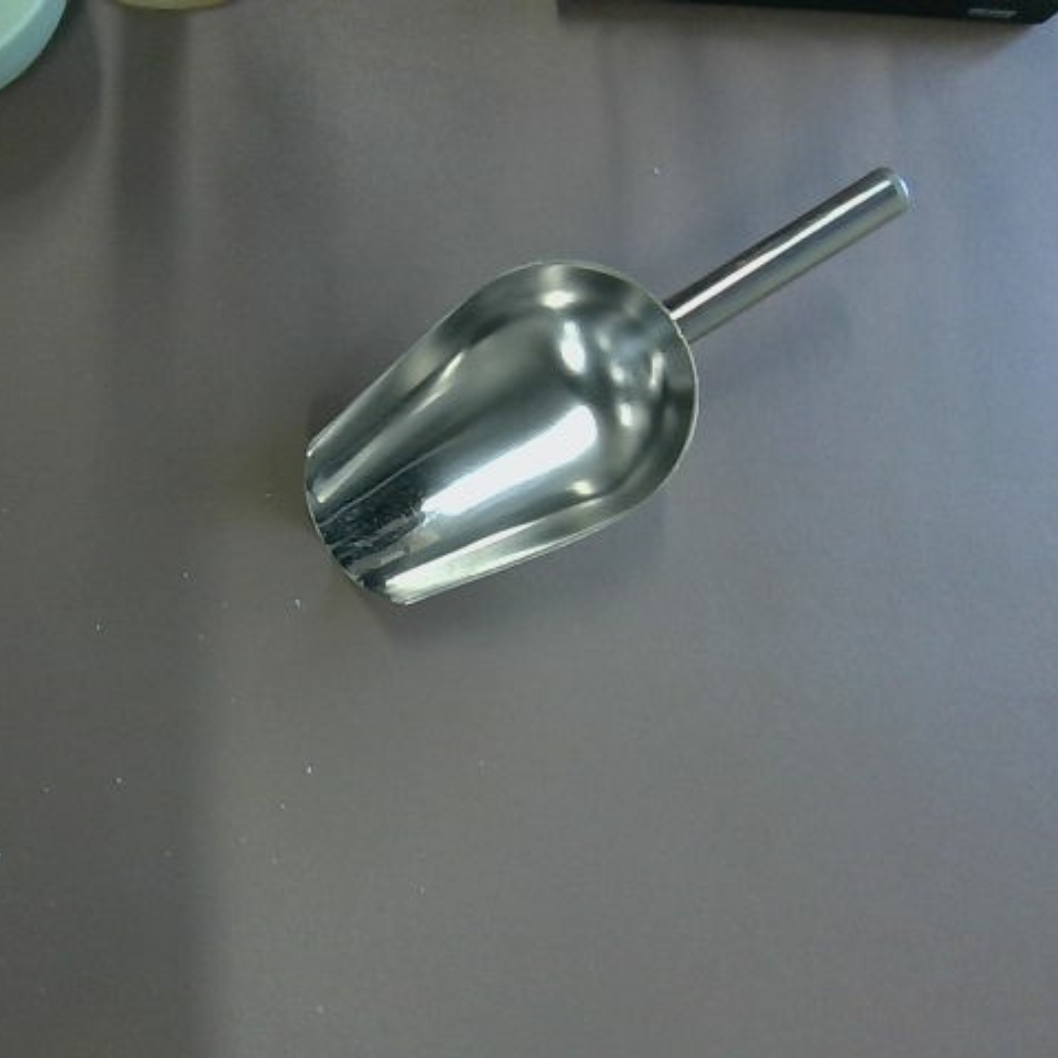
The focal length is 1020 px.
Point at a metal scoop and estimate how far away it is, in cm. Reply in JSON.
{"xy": [534, 417], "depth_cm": 37.7}
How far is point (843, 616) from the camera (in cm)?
40.2
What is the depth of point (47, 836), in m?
0.38
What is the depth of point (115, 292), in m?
0.40
